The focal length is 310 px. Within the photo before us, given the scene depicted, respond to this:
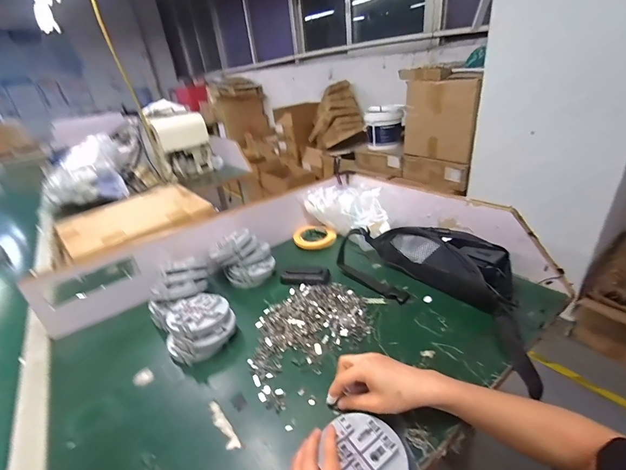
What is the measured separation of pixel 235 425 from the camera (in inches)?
16.37

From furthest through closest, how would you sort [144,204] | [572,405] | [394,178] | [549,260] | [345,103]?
[345,103] → [394,178] → [572,405] → [144,204] → [549,260]

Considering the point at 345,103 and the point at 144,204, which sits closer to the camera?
the point at 144,204

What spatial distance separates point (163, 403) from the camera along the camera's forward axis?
455mm

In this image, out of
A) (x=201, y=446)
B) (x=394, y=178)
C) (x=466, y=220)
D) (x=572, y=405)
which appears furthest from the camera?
(x=394, y=178)

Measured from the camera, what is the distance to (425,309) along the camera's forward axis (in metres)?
0.568

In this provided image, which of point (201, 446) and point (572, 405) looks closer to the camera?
point (201, 446)

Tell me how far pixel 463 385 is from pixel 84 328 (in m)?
0.669

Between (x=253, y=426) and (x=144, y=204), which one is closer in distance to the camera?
(x=253, y=426)

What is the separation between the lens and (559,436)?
0.347m

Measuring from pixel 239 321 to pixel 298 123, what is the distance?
2.211 metres

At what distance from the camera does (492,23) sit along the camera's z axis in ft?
4.257

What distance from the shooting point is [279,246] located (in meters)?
0.804

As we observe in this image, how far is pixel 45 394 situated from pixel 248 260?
0.392 meters

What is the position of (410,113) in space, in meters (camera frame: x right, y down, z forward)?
(0.497, -0.616, 1.576)

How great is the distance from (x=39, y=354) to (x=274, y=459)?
49.0 cm

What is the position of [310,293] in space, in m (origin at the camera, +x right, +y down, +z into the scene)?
(-0.004, 0.115, 0.604)

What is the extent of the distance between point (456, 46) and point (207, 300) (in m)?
2.015

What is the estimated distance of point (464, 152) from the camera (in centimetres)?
147.0

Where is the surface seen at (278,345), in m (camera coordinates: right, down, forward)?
(-0.057, 0.186, 0.525)

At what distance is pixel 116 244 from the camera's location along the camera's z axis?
0.705 meters

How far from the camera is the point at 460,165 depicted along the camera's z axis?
1.488 meters

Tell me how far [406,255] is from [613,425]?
1.211 metres
